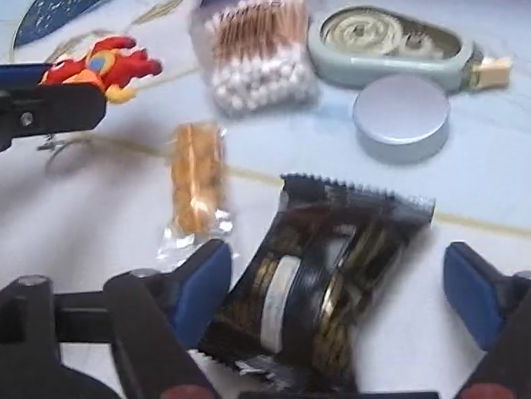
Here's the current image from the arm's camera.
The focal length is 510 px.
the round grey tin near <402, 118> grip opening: 3.8 centimetres.
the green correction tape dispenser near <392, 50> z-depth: 23.4 centimetres.
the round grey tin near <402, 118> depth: 20.3 centimetres.
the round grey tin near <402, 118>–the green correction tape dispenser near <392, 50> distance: 4.4 centimetres.
